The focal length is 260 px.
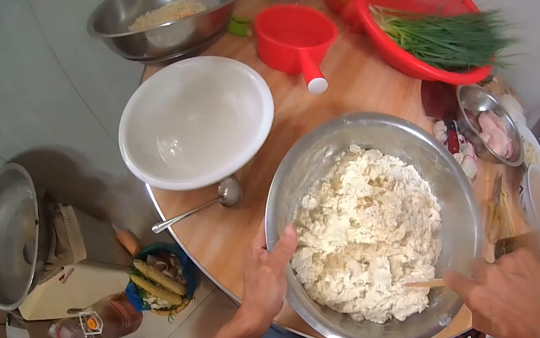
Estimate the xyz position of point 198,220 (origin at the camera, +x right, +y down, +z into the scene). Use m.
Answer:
(-0.127, 0.087, 0.426)

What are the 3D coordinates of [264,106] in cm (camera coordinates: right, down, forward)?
(-1.2, -10.6, 43.1)

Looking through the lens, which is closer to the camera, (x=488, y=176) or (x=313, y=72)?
(x=313, y=72)

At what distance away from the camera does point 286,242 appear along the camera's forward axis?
0.971 ft

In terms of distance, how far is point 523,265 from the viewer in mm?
128

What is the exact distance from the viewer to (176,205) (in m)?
0.44

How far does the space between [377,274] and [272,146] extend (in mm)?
305

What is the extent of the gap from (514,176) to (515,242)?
311mm

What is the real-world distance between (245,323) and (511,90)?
4.107ft

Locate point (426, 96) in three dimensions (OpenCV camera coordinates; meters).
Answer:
(0.420, -0.212, 0.588)

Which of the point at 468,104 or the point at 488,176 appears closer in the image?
the point at 488,176

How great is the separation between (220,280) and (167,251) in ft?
1.99

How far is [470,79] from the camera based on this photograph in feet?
1.61

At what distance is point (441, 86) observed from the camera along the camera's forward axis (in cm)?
60.5

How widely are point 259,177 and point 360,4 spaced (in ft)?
1.57

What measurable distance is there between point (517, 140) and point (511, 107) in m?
0.23

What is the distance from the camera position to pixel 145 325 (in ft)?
2.97

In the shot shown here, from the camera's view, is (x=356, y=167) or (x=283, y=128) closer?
(x=356, y=167)

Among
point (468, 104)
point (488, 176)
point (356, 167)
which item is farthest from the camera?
point (468, 104)

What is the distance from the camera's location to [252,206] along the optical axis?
17.30 inches

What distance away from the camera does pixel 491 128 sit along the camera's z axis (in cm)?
52.2

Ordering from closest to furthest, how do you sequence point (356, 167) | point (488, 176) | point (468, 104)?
point (356, 167), point (488, 176), point (468, 104)

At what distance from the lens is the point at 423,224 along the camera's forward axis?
0.37 m
